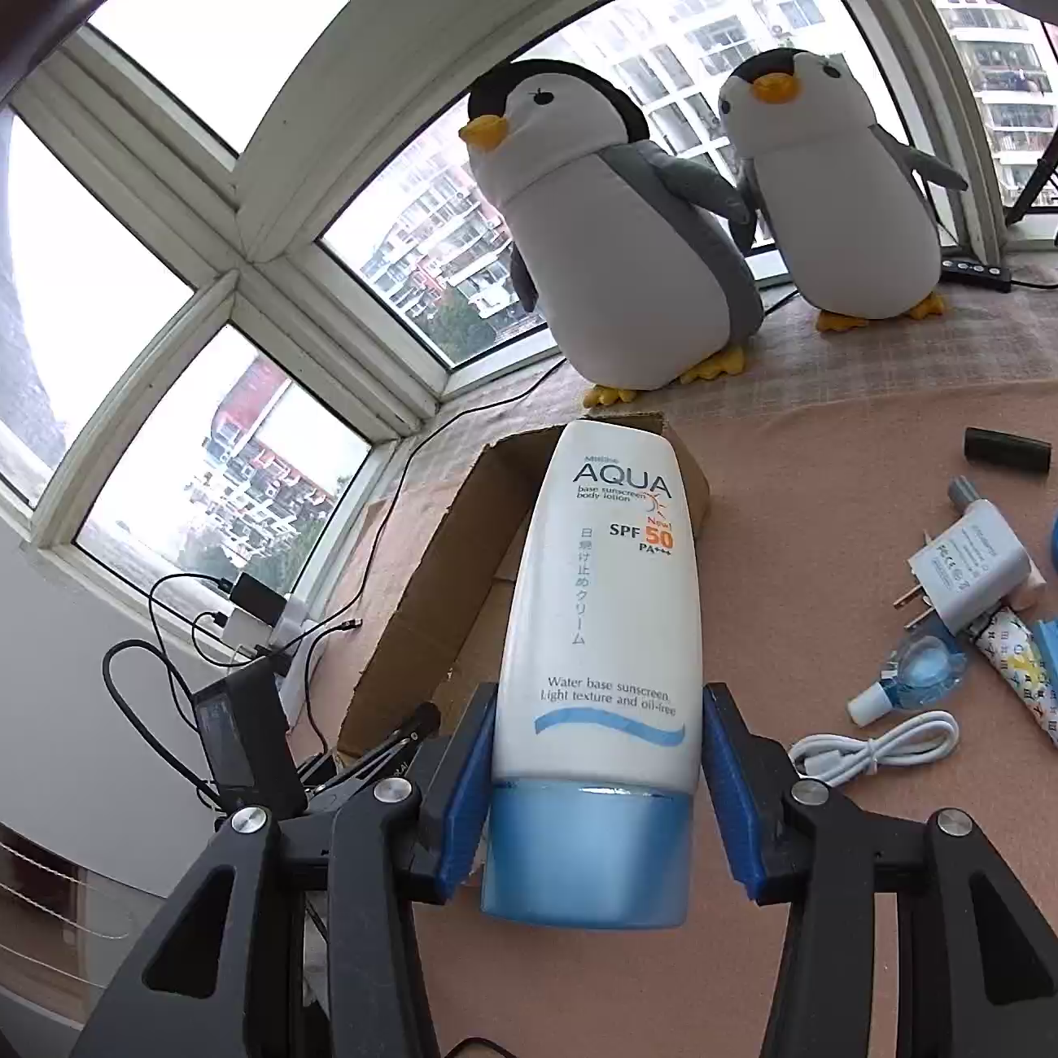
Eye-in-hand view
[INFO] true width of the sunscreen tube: 2 inches
